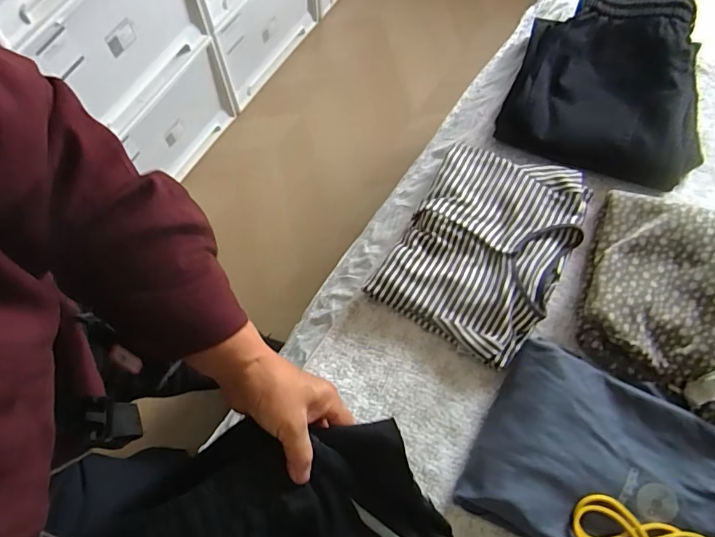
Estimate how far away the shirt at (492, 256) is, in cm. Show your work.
Endpoints: (572, 169), (466, 352)
Physical size ≈ 29.4 cm
Size in the image = sqrt((572 - 466)^2 + (352 - 169)^2) = 211 px
Focal length ≈ 470 px
Distance = focal length * physical size / size in the image = 470 * 29.4 / 211 = 65.5 cm
